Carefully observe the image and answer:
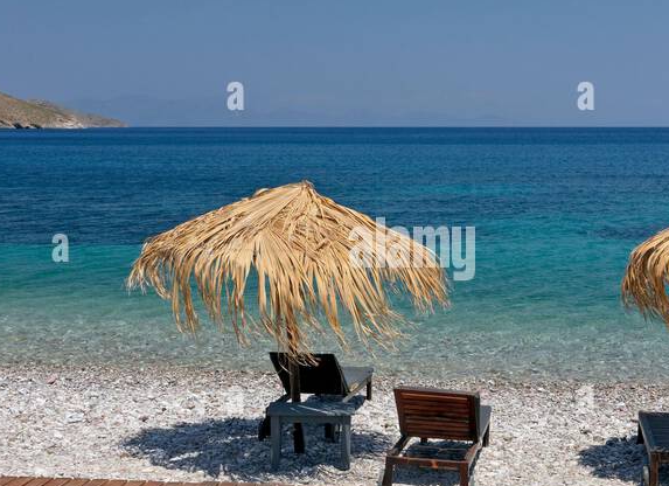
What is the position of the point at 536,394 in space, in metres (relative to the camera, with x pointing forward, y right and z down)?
(12.89, 2.90, 2.17)

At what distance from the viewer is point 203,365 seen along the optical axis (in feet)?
50.4

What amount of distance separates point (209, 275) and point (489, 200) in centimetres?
3983

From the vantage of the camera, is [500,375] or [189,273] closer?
[189,273]

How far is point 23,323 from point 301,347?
447 inches

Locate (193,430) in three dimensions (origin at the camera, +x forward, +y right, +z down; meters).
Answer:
(11.14, -1.69, 2.27)

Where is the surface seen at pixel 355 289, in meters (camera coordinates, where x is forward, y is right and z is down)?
(8.82, 0.21, 0.45)

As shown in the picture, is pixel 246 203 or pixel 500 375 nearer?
pixel 246 203

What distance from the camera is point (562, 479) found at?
906cm

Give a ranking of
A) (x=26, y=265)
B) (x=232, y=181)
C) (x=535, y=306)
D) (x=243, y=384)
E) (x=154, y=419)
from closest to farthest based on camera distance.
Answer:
(x=154, y=419) → (x=243, y=384) → (x=535, y=306) → (x=26, y=265) → (x=232, y=181)

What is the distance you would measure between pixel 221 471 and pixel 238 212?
2.71 metres

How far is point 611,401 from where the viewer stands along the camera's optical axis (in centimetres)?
1235

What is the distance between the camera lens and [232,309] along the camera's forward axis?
906cm

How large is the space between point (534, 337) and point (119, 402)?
7.91 metres

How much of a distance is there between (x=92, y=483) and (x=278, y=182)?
5980 cm

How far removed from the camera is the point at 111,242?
32.0 m

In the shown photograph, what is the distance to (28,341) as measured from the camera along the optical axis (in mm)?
17392

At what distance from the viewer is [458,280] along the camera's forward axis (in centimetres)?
2279

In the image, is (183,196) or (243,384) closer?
(243,384)

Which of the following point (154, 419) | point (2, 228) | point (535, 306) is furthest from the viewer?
point (2, 228)

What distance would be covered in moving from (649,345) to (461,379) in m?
4.03

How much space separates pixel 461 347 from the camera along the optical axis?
16.3 metres

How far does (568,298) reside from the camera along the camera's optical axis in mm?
20385
